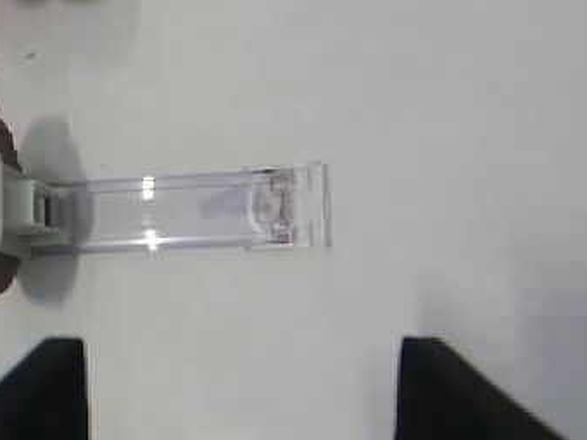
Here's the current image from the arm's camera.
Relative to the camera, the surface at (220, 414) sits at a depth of 36 cm.
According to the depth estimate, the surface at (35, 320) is 38 cm from the camera.
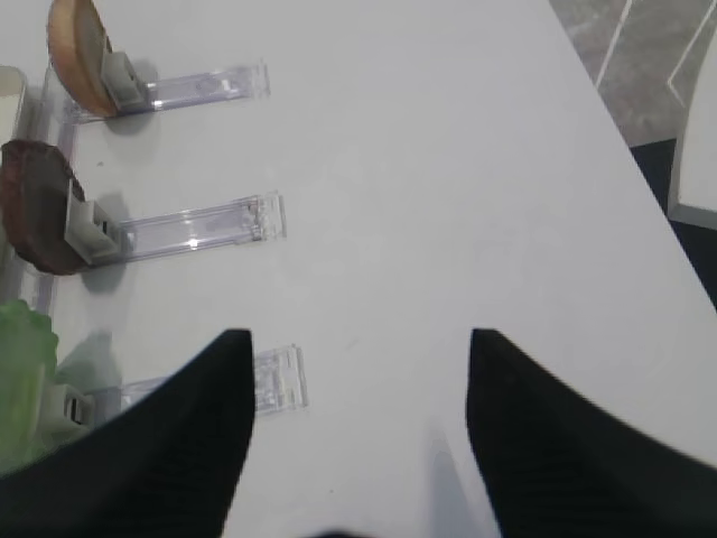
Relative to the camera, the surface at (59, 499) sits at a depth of 6 cm.
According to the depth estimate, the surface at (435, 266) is 38 cm from the camera.
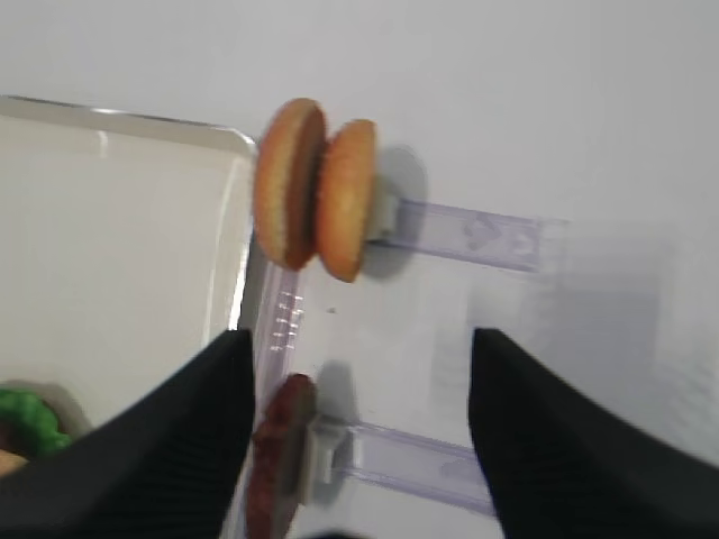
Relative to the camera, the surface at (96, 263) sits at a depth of 39 cm.
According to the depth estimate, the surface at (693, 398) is 33 cm from the camera.
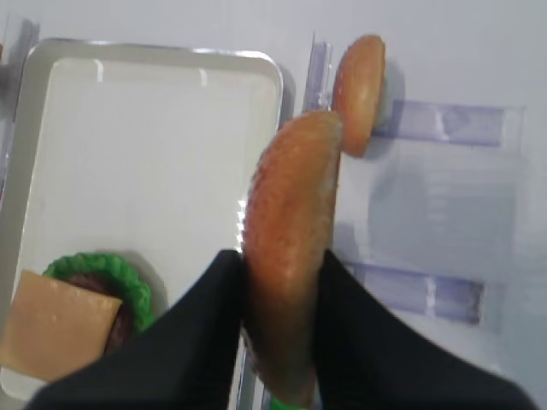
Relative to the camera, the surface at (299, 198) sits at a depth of 10 cm.
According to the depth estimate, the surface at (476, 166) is 35 cm from the camera.
